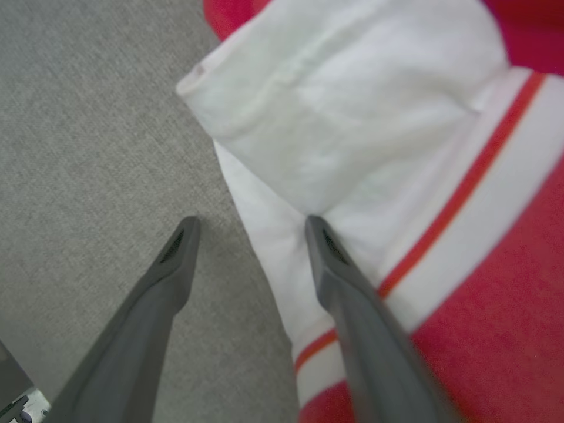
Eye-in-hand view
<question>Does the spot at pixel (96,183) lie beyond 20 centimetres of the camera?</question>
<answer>nope</answer>
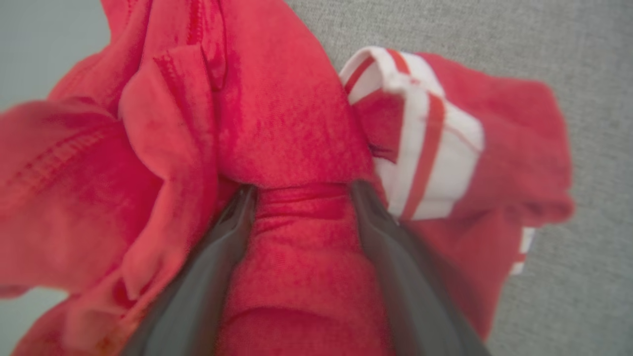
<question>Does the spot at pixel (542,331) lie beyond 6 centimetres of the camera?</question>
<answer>yep</answer>
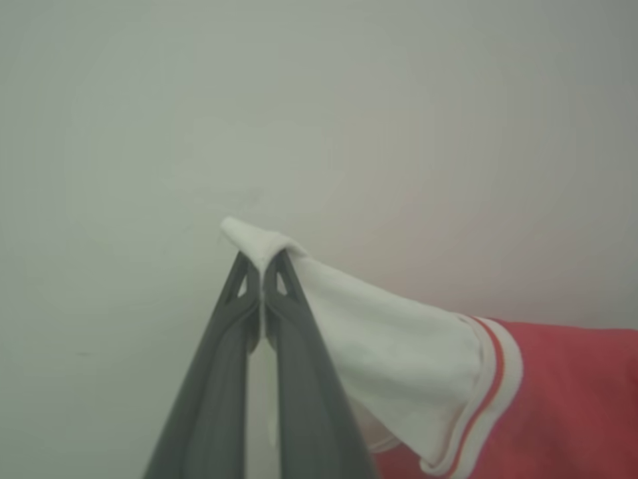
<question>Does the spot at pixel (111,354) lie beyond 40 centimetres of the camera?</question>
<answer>nope</answer>
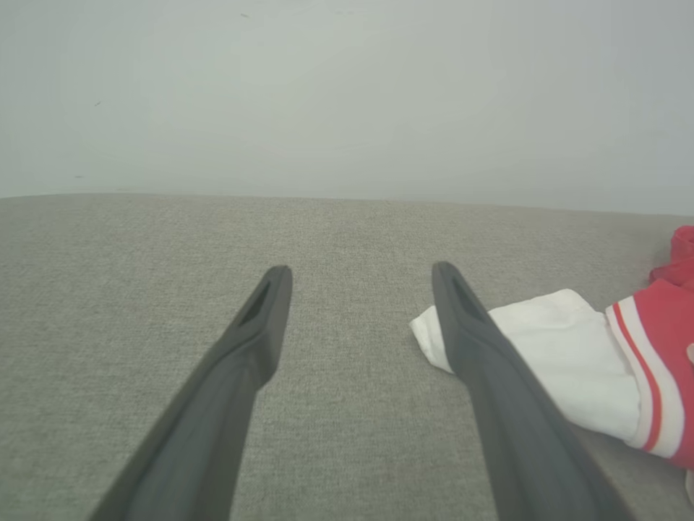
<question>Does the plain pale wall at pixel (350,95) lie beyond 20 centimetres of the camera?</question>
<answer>yep</answer>
